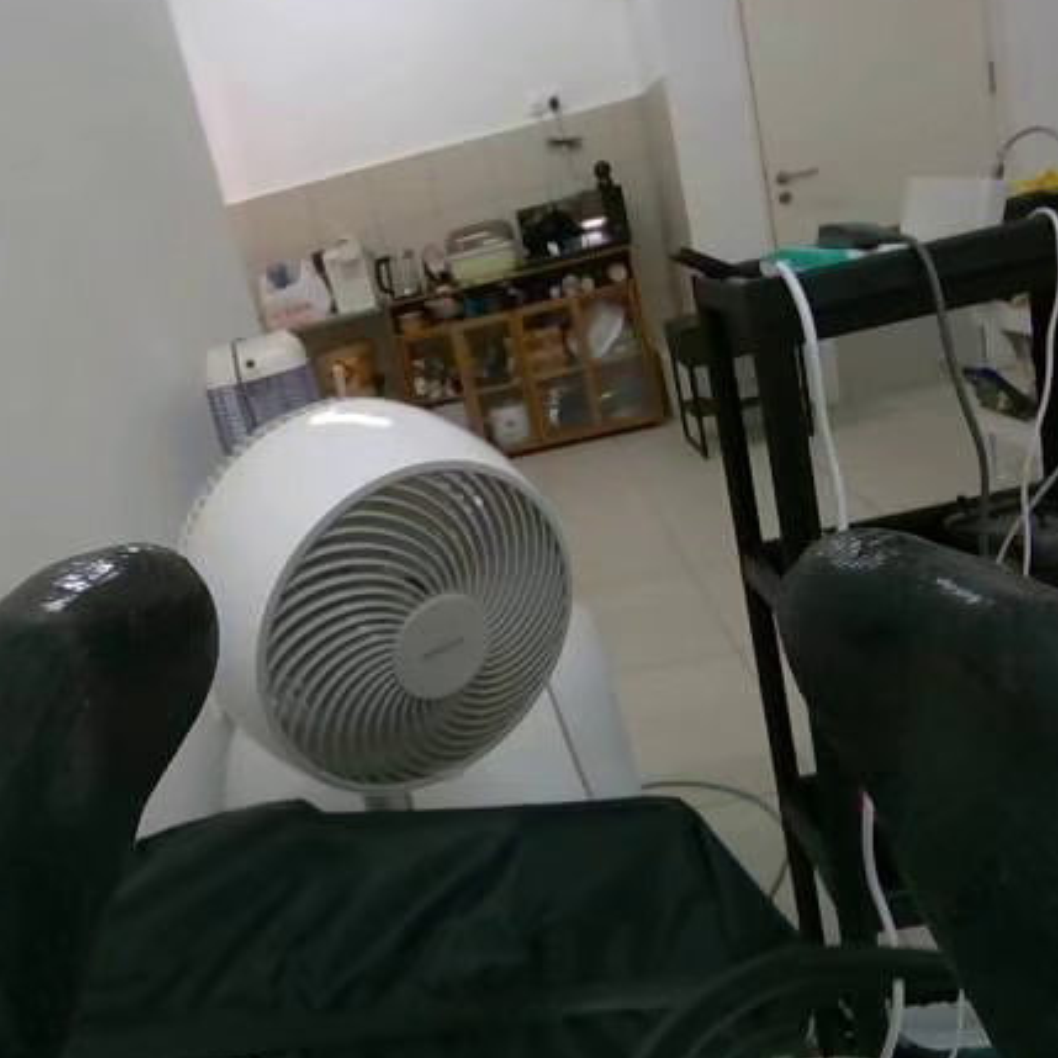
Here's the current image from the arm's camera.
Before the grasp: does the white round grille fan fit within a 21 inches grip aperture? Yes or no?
yes
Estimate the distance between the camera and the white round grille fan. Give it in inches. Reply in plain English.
About 25.4 inches.
